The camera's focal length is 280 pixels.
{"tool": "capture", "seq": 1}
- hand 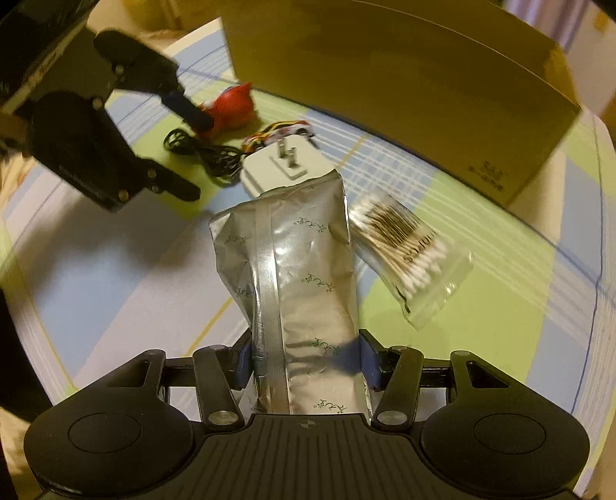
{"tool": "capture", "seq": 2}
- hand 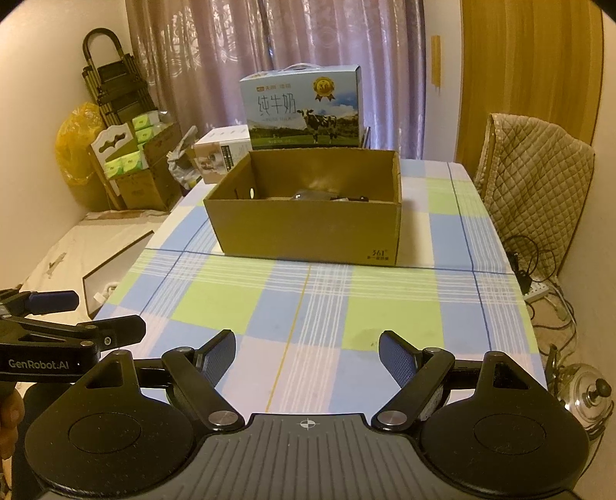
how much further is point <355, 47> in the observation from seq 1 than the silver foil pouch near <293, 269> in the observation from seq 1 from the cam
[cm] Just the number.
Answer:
5
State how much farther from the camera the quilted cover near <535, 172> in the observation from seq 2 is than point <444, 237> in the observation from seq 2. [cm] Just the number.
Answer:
9
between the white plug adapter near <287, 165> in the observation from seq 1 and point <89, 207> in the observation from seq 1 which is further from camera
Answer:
point <89, 207> in the observation from seq 1
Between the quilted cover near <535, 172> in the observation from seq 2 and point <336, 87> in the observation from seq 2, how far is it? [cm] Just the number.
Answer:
63
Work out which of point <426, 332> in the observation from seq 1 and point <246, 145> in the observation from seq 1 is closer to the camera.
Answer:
point <426, 332> in the observation from seq 1
